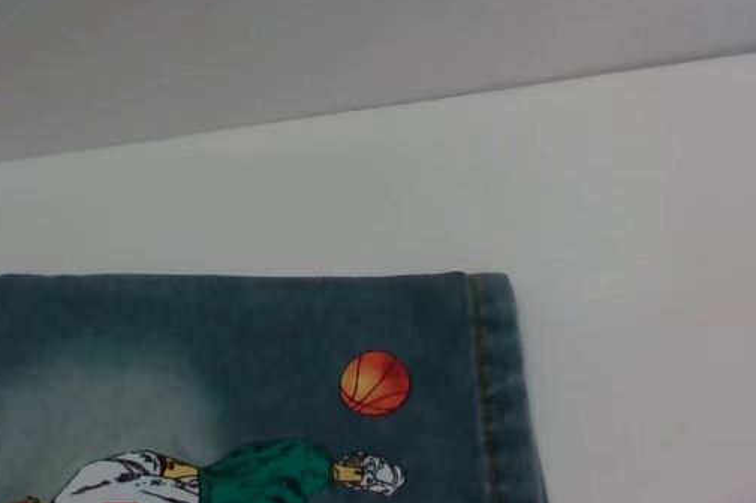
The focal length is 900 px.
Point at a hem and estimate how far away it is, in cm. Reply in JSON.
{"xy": [496, 386], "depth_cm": 33.5}
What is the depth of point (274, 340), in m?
0.374
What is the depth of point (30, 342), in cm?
40.4
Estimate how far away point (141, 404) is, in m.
0.369
